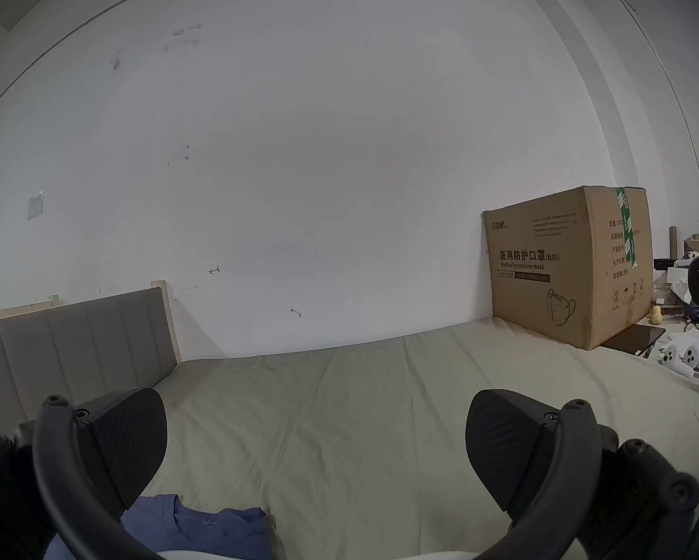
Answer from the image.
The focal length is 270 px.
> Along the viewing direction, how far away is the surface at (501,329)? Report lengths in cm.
100.0 cm
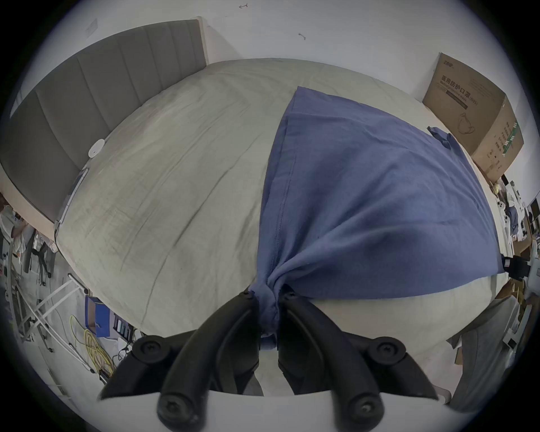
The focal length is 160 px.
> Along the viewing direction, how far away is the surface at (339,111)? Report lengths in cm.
23.3 cm
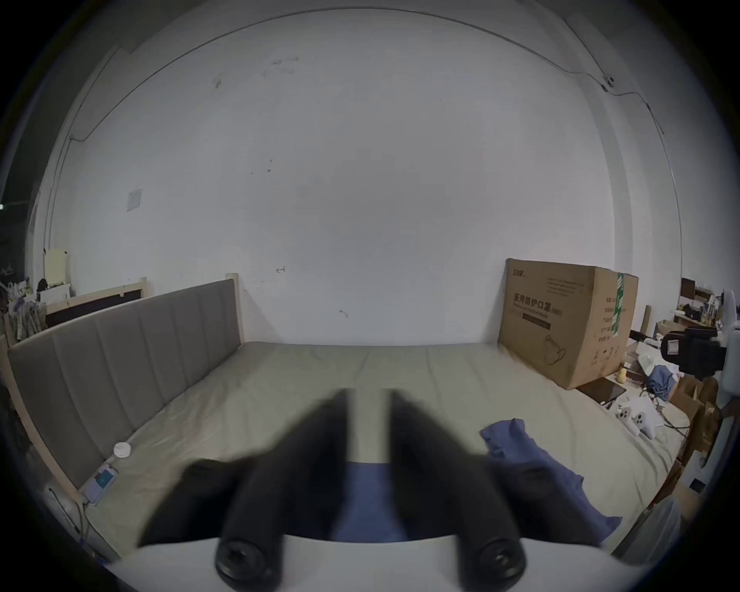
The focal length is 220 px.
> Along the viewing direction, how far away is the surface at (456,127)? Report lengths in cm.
94.3 cm
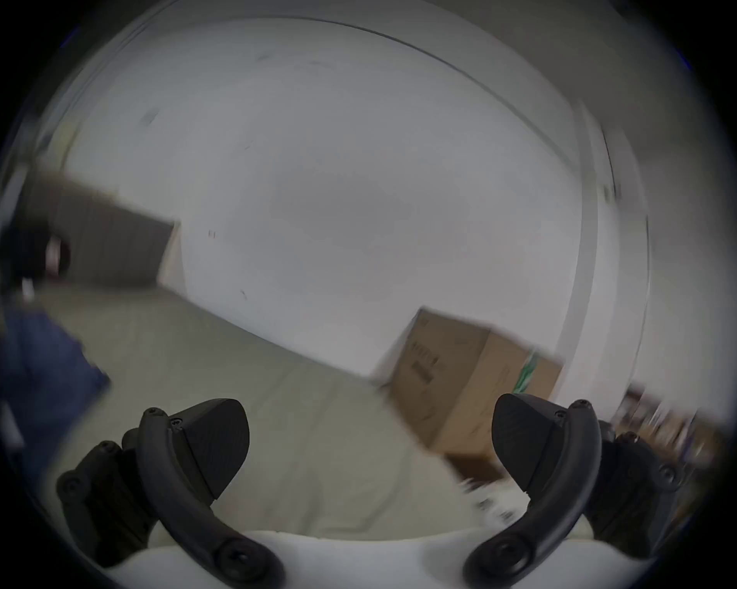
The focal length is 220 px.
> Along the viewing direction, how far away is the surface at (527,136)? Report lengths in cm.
125.4 cm
